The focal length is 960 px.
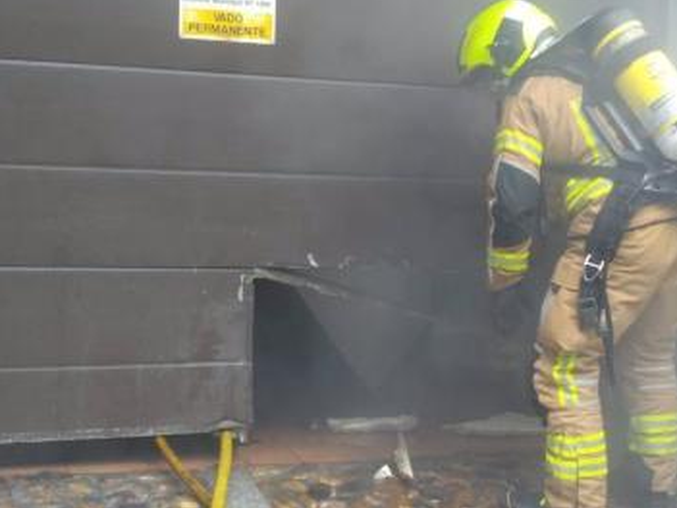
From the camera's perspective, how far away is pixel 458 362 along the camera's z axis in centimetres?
460

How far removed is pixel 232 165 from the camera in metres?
4.11

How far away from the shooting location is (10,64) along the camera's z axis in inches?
151

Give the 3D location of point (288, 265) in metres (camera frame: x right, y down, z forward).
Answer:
(-0.22, 0.05, 4.20)

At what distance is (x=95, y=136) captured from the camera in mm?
3945

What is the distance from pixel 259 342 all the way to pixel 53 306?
1.13 metres

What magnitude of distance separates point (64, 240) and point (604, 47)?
7.41 feet

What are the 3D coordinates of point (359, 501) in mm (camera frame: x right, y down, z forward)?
(86, 977, 3816)

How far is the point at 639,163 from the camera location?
139 inches

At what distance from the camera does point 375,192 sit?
4.30m

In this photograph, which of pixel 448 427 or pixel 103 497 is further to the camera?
pixel 448 427

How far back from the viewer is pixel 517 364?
4.65 meters

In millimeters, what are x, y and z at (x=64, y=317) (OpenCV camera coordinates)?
(-1119, 260, 3989)

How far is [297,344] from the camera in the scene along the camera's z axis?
4.74 metres

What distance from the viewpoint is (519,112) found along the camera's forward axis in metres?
3.56

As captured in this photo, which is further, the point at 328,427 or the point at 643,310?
the point at 328,427

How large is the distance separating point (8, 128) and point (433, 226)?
6.09 feet

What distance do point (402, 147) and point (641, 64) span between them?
1210mm

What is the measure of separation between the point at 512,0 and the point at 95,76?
5.57 ft

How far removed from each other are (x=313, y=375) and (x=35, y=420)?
1.38m

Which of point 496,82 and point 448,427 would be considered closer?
point 496,82
